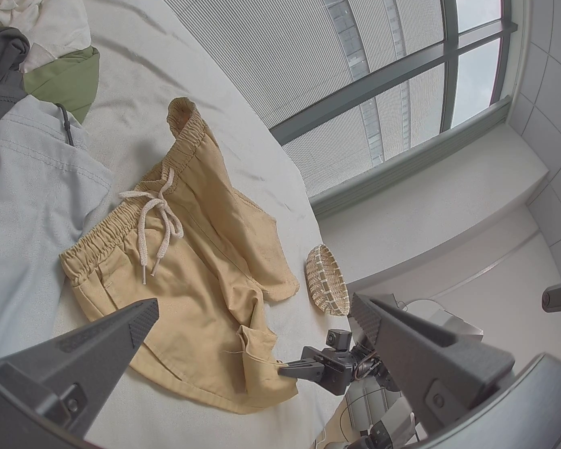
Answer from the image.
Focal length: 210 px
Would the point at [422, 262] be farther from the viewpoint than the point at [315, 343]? yes
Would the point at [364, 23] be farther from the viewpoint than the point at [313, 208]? no
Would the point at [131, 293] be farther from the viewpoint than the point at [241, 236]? no
